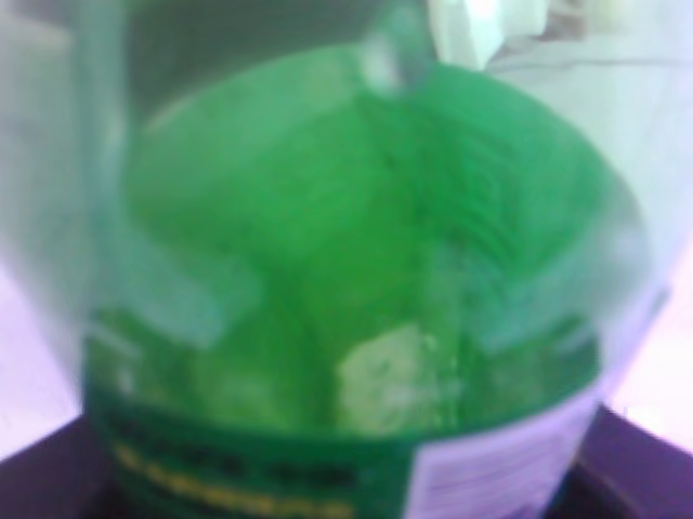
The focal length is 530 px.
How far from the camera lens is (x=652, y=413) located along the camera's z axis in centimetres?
28.0
